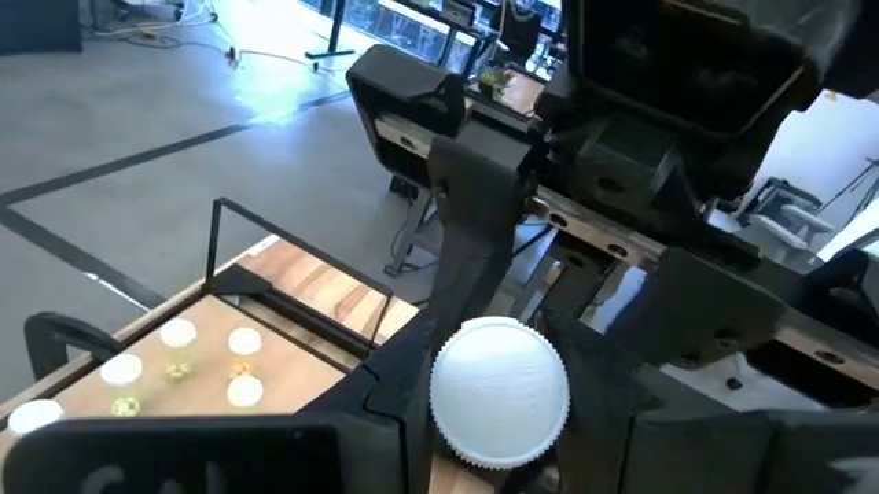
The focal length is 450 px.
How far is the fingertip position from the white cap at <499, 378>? The white cap at <499, 378> lies roughly 0.028 m from the fingertips.
